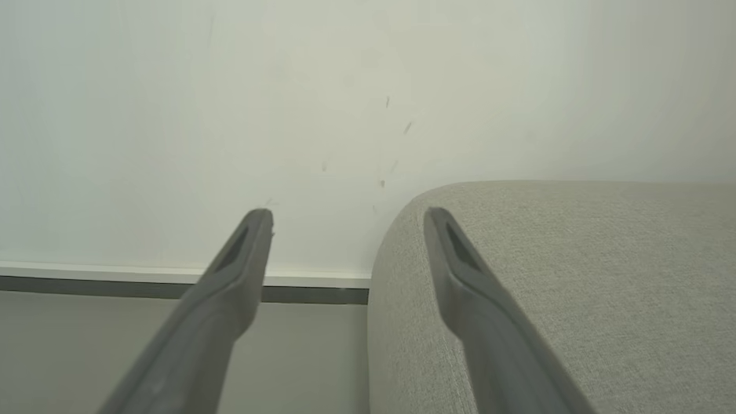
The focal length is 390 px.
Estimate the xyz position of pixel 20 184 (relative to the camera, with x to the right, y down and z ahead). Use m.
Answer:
(-0.553, -0.036, 0.579)

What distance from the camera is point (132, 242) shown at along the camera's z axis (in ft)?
2.082

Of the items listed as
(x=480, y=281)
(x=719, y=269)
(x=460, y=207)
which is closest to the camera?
(x=480, y=281)

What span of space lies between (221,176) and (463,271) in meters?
0.552

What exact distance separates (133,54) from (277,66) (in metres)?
0.190

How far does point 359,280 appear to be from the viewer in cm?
66.6

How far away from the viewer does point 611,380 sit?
21.0 cm

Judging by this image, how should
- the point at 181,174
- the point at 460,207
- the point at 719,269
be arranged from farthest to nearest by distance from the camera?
the point at 181,174 → the point at 460,207 → the point at 719,269

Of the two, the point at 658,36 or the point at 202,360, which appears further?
the point at 658,36

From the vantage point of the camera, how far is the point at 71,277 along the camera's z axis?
0.659 m

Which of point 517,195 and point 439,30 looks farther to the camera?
point 439,30

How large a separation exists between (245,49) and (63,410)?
56.6cm

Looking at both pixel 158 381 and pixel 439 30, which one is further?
pixel 439 30

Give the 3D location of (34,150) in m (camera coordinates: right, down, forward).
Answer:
(-0.504, -0.085, 0.552)

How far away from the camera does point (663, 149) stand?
0.561 metres

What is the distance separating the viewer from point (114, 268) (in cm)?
66.0

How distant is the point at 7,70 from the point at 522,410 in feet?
2.341

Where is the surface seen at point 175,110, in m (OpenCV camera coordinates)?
(-0.270, -0.135, 0.527)

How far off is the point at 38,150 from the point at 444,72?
0.608 meters

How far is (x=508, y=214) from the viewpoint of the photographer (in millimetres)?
361

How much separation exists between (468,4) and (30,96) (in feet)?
1.996

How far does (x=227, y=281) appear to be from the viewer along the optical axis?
8.5 centimetres

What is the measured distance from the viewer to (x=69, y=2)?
1.506 ft
